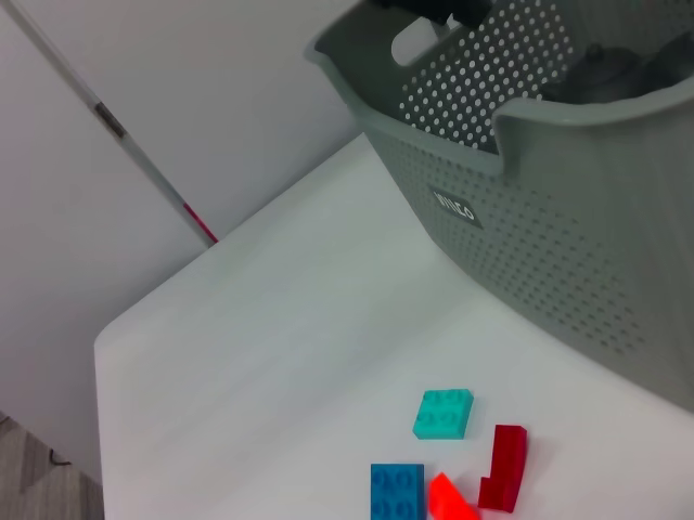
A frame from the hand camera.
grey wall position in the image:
195,99
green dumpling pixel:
Not in this picture.
